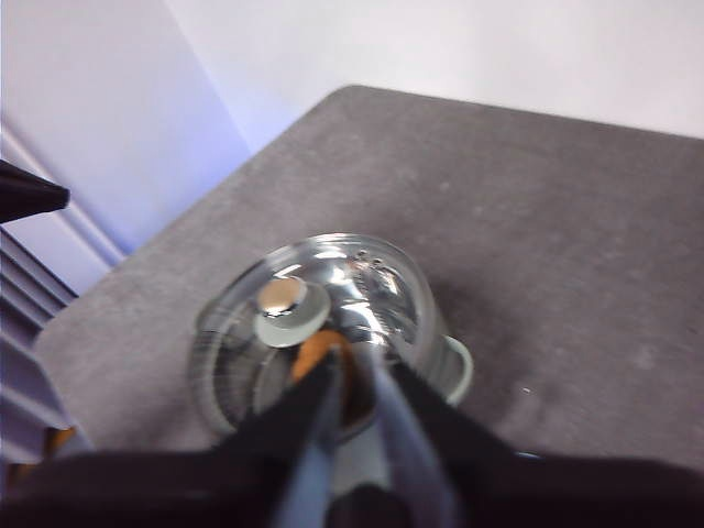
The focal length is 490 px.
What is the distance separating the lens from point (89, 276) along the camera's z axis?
1.449 m

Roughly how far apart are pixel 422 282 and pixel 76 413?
522 millimetres

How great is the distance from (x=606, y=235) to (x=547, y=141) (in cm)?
20.7

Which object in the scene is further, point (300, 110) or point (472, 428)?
point (300, 110)

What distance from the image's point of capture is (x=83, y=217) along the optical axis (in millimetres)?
1373

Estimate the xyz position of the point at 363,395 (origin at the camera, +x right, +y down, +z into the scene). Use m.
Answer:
(0.003, 0.136, 0.507)

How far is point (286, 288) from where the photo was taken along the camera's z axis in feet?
1.380

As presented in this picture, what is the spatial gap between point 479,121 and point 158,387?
628mm

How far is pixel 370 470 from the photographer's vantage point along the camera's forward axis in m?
0.413

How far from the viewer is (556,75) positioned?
0.718 m

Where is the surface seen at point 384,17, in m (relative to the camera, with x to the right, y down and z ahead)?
(0.041, -0.423, 0.858)

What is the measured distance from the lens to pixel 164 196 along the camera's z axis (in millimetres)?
1513

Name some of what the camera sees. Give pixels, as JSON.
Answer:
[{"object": "steamer", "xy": [331, 309]}, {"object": "potato", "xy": [314, 352]}]

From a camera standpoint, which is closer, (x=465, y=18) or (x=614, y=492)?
(x=614, y=492)

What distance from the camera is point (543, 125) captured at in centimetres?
75.7

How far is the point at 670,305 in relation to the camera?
506 mm

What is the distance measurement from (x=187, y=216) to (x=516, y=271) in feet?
1.962

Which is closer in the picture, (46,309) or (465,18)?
(465,18)
